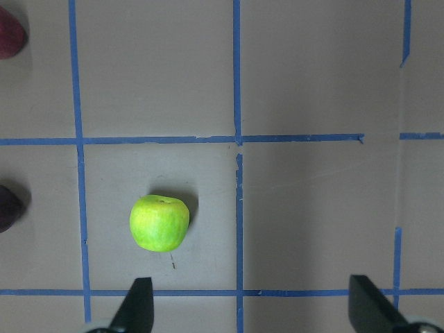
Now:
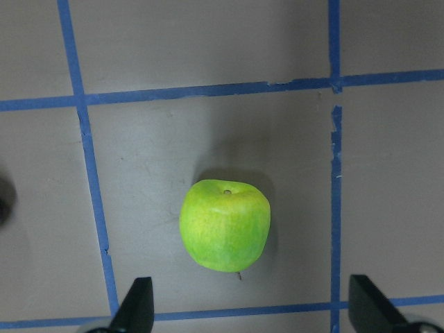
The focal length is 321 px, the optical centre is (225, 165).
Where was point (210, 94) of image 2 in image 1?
[161, 144]
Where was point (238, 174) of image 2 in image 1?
[175, 189]
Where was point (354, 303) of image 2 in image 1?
on the gripper
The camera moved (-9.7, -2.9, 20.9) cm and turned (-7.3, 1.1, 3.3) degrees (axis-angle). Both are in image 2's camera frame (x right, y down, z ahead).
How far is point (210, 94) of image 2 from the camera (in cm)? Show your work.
Match in image 1: (161, 144)
Lens distortion: small
Corrected for the turn = (161, 144) rotated by (7.3, -1.1, -3.3) degrees = (151, 106)
Disparity in x = 151 - 210 = -59 px
Pixels from centre = 151 - 225 = -74 px
Depth = (focal length · move right - pixels from centre · move ahead) / disparity = (321 · (-9.7) - (-74) · 20.9) / (-59) = (-3113.7 - (-1546.6)) / (-59) = -1567.1 / (-59) = 26.6 cm
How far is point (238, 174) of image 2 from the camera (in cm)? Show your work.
Match in image 1: (175, 189)
Lens distortion: small
Corrected for the turn = (175, 189) rotated by (7.3, -1.1, -3.3) degrees = (169, 151)
Disparity in x = 169 - 238 = -69 px
Pixels from centre = 169 - 225 = -56 px
Depth = (focal length · move right - pixels from centre · move ahead) / disparity = (321 · (-9.7) - (-56) · 20.9) / (-69) = (-3113.7 - (-1170.4)) / (-69) = -1943.3 / (-69) = 28.2 cm
